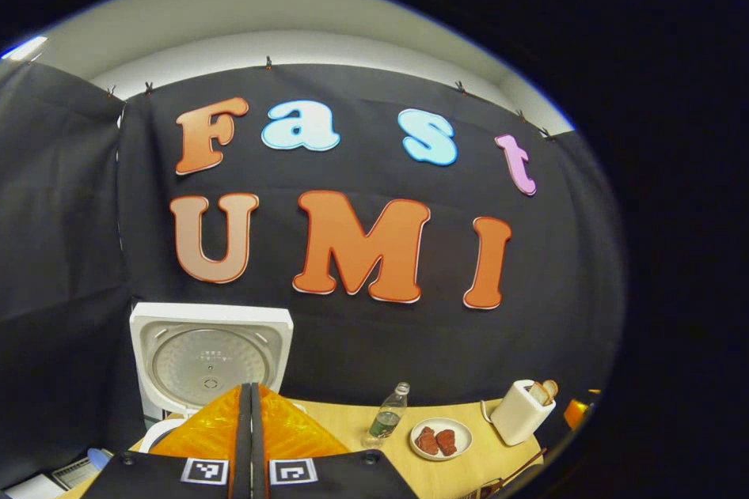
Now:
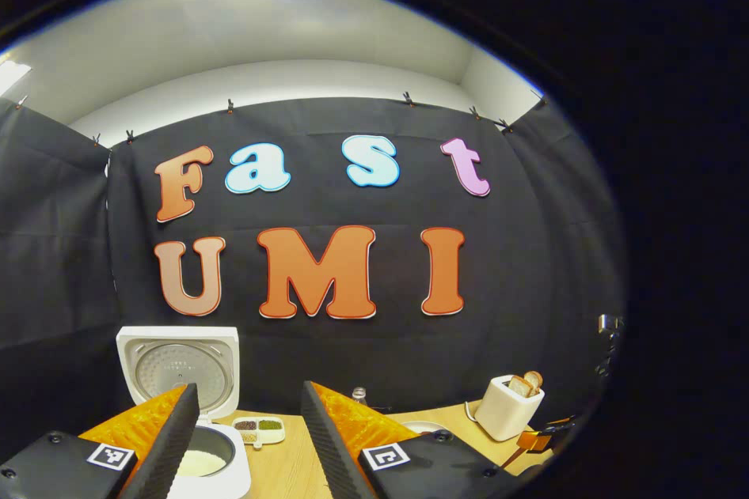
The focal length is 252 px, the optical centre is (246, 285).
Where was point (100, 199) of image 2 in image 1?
[109, 150]
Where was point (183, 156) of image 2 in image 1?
[211, 107]
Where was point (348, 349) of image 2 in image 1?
[385, 335]
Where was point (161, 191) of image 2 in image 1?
[183, 142]
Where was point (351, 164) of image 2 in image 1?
[407, 137]
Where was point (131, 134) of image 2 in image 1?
[150, 86]
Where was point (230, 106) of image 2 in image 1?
[269, 63]
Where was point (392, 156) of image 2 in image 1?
[449, 137]
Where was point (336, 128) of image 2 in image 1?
[389, 98]
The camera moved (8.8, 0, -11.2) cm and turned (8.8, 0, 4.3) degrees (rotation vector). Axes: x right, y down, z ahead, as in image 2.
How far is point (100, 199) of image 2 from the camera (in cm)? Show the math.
Match in image 1: (109, 150)
Lens distortion: too large to triangulate
Depth by eye ≈ 100.3 cm
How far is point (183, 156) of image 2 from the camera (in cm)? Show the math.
Match in image 1: (211, 107)
Lens distortion: too large to triangulate
Depth by eye ≈ 91.7 cm
